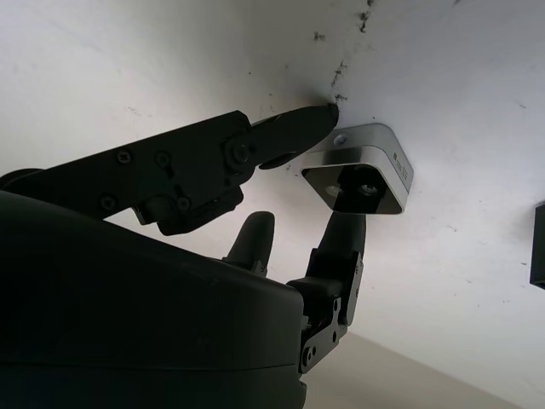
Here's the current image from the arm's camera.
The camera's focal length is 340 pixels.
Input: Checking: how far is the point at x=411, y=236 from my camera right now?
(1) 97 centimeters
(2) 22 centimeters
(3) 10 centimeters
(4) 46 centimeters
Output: 2
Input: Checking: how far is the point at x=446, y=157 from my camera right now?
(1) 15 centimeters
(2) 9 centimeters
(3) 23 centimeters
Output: 1
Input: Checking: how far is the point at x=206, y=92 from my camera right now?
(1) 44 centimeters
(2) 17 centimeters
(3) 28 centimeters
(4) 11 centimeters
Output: 2
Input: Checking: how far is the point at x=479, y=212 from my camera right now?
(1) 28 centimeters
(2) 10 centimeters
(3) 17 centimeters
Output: 3
